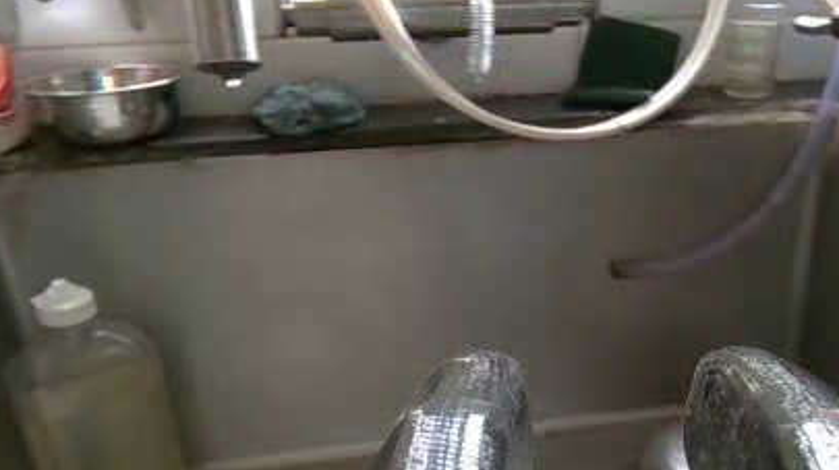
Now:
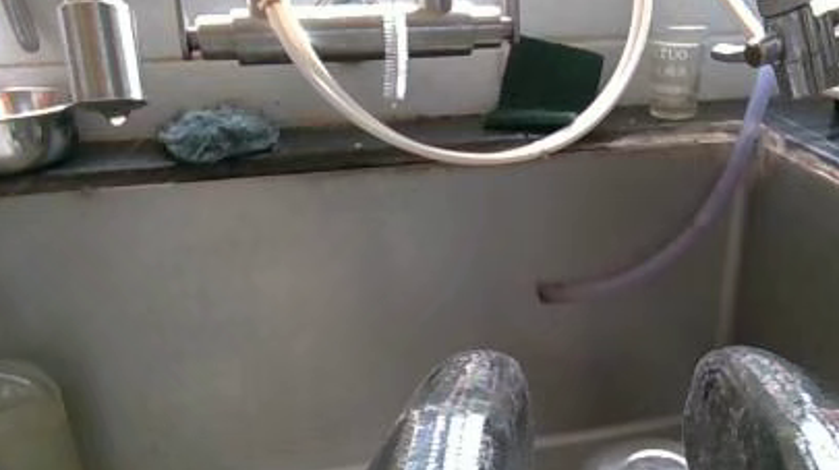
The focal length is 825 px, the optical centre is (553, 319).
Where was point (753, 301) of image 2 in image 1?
[826, 278]
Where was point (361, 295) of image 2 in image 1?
[440, 267]
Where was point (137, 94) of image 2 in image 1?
[253, 56]
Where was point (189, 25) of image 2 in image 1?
[285, 3]
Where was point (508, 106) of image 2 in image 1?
[585, 85]
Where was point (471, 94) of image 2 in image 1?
[550, 72]
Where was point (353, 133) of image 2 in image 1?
[437, 108]
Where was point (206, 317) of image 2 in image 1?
[292, 285]
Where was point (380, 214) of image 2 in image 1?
[460, 188]
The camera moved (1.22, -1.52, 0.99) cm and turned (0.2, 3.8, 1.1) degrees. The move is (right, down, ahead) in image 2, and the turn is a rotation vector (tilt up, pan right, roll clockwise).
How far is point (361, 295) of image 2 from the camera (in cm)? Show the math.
Match in image 1: (440, 267)
Lens distortion: small
With the camera's turn undone = (440, 267) rotated by (-0.2, -3.8, -1.1) degrees = (383, 272)
Shift in y = 272 - 295 = -23 px
Pixels from centre = 272 - 319 = -47 px
Depth = (focal length * move down - pixels from centre * move ahead) / shift = (825 * (-1.52) - (-47) * 0.99) / (-23) = (-1254 - (-46.53)) / (-23) = -1207.47 / (-23) = 52.5 cm
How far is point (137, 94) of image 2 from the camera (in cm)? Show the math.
Match in image 1: (253, 56)
Lens distortion: small
With the camera's turn undone = (253, 56) rotated by (-0.2, -3.8, -1.1) degrees = (185, 59)
Shift in x = 185 - 137 = 48 px
Pixels from centre = 185 - 553 = -368 px
Depth = (focal length * move right - pixels from centre * move ahead) / shift = (825 * 1.22 - (-368) * 0.99) / 48 = (1006.5 - (-364.32)) / 48 = 1370.82 / 48 = 28.6 cm
